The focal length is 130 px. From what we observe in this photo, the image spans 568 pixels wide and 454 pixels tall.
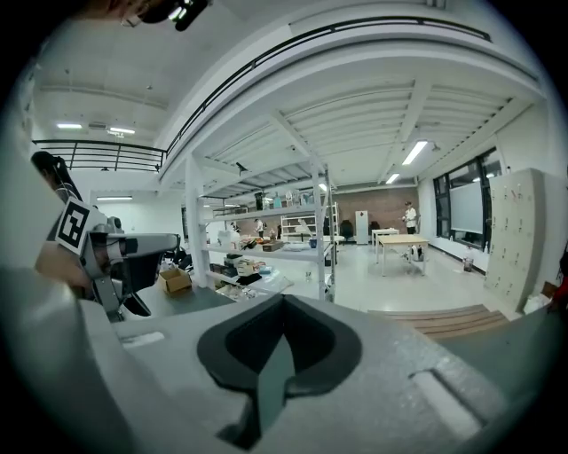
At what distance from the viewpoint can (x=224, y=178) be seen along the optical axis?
404.4cm

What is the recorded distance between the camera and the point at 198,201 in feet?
6.460

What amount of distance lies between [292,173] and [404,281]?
284.1 cm

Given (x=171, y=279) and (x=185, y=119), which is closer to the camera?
(x=171, y=279)

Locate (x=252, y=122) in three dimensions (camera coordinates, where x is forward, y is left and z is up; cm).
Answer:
(172.7, 50.9, 163.5)

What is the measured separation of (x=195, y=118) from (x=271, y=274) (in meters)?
3.565

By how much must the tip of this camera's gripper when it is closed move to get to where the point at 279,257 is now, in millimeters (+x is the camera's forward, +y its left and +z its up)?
(1130, 52, -221)

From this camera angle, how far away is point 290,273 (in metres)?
1.773

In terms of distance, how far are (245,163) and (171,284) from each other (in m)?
3.005

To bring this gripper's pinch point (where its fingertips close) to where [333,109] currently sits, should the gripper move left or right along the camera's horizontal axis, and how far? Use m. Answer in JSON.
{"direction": "right", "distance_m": 0.697}

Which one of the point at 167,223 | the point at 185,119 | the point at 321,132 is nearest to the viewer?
the point at 321,132

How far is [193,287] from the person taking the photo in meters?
1.957

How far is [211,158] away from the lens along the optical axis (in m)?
2.569

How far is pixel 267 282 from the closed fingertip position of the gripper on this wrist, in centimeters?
157.5

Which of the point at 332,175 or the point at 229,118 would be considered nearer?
the point at 229,118

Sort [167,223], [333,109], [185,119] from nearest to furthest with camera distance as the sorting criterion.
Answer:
[333,109]
[185,119]
[167,223]

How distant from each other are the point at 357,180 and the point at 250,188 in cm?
486.1

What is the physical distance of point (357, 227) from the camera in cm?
542.4

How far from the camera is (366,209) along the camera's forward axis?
5.115 meters

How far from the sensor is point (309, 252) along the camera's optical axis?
3.948ft

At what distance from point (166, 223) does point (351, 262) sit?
20.927 feet

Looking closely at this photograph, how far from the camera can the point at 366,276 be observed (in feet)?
8.462

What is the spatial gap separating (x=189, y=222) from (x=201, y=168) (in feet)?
3.101

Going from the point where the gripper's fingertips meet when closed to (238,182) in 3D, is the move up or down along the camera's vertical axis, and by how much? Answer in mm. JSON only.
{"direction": "up", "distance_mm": 583}

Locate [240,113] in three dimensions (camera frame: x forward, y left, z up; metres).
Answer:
(1.226, 0.525, 1.339)

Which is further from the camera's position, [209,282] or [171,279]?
[209,282]

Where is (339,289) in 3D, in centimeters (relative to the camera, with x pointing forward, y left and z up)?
(225.9, -99.8, -113.2)
